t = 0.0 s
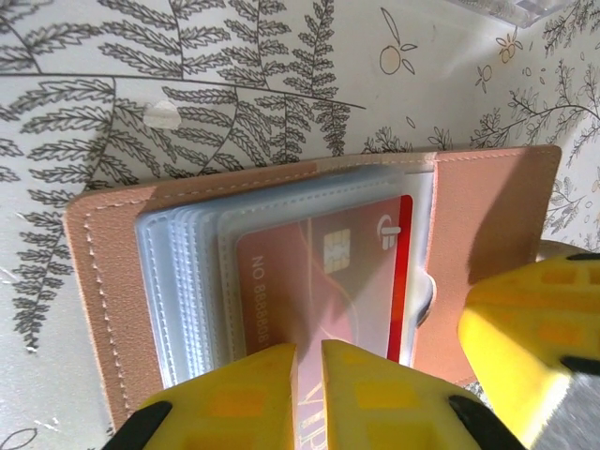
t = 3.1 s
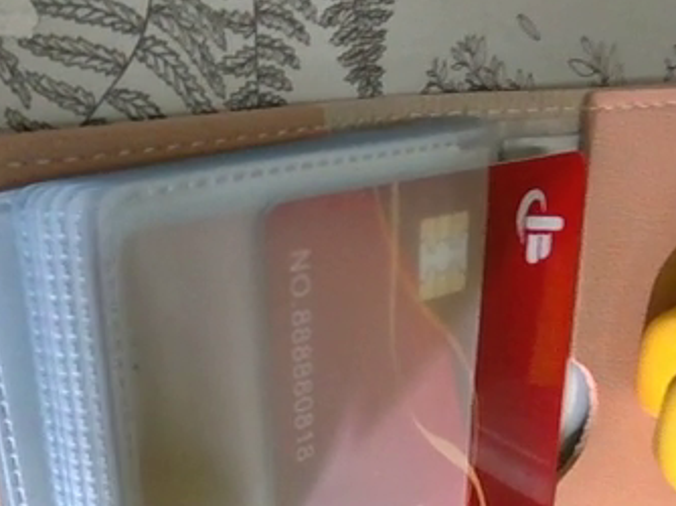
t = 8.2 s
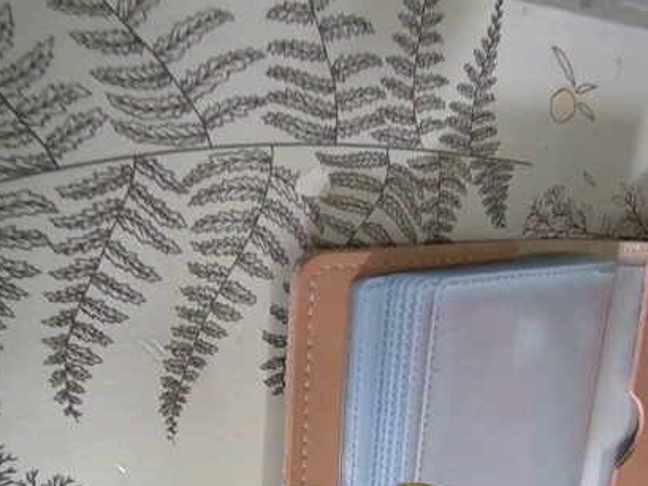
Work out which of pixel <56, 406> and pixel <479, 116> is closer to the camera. pixel <56, 406>
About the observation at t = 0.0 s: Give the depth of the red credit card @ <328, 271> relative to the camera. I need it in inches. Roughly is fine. 4
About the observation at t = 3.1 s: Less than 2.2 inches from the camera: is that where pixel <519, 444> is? No.
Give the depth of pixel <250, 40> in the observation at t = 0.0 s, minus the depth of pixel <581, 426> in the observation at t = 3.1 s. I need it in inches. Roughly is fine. -2
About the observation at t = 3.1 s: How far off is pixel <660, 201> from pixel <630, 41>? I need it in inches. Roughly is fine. 1
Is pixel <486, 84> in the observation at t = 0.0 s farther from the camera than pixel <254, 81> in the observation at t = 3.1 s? Yes.
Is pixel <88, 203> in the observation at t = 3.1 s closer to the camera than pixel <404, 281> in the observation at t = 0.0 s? Yes.
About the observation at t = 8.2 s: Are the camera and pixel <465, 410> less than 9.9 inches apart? Yes.
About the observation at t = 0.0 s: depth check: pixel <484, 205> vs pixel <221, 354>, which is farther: pixel <484, 205>
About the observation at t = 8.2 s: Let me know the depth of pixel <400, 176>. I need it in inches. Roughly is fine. 5
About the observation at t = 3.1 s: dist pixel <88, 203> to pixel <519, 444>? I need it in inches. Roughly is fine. 3
